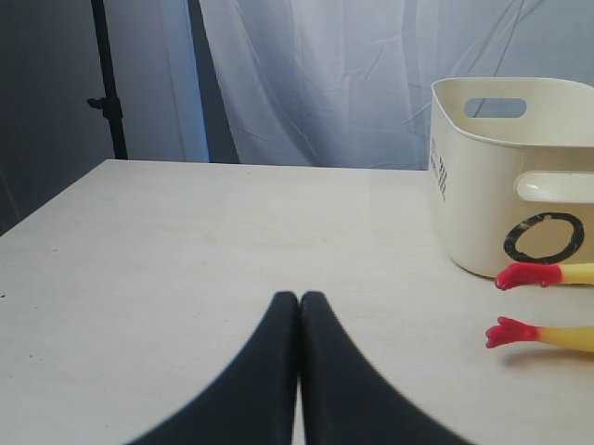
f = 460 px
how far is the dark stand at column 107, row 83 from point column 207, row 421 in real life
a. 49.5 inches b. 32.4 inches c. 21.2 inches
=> b. 32.4 inches
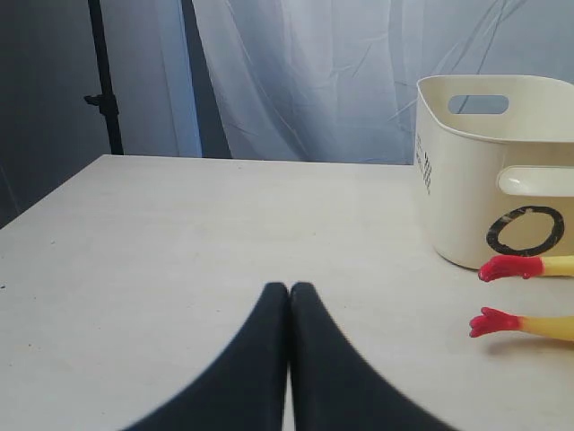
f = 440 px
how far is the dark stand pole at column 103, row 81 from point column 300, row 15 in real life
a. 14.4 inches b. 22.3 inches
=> a. 14.4 inches
